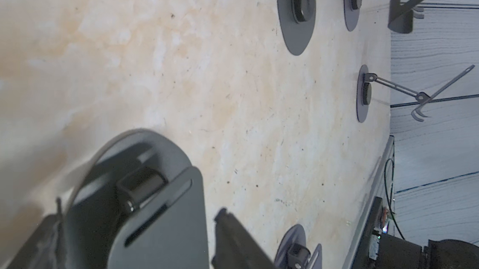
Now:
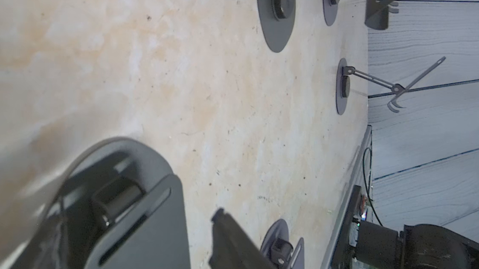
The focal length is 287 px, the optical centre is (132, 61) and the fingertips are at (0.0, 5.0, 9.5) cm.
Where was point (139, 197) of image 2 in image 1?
[161, 186]
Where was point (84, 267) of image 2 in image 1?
[111, 247]
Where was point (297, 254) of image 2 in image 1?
[314, 260]
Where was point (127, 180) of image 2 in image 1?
[150, 169]
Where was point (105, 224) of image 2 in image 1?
[130, 210]
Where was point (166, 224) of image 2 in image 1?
[186, 215]
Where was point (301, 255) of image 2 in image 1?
[318, 261]
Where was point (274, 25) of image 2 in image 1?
[294, 28]
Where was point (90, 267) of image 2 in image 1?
[117, 247]
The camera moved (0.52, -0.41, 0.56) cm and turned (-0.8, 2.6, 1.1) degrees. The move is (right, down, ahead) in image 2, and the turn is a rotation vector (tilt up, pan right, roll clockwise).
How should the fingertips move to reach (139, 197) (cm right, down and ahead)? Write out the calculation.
Same point in image 1: (161, 186)
Lens distortion: small
Without the rotation = (161, 186) rotated by (0.8, -2.6, -1.1) degrees = (150, 180)
Disparity in y = 180 − 197 = -17 px
Pixels from centre = 180 − 61 = 119 px
Depth = (focal length × move down − pixels from centre × move ahead) / disparity = (287 × (-0.41) − 119 × 0.56) / (-17) = (-117.67 − 66.64) / (-17) = -184.31 / (-17) = 10.8 cm
Right of the camera ≈ 0.3 cm
Down from the camera ≈ 4.8 cm
Offset = (right, down, depth) − fingertips = (0.3, 4.8, 10.8) − (0.0, 5.0, 9.5) = (0.3, -0.2, 1.3) cm
Between the fingers? maybe
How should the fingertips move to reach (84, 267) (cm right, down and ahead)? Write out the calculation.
Same point in image 1: (111, 247)
Lens distortion: small
Without the rotation = (111, 247) rotated by (0.8, -2.6, -1.1) degrees = (102, 243)
Disparity in y = 243 − 267 = -24 px
Pixels from centre = 243 − 61 = 182 px
Depth = (focal length × move down − pixels from centre × move ahead) / disparity = (287 × (-0.41) − 182 × 0.56) / (-24) = (-117.67 − 101.92) / (-24) = -219.59 / (-24) = 9.1 cm
Right of the camera ≈ -1.5 cm
Down from the camera ≈ 6.2 cm
Offset = (right, down, depth) − fingertips = (-1.5, 6.2, 9.1) − (0.0, 5.0, 9.5) = (-1.5, 1.2, -0.4) cm
Between the fingers? yes
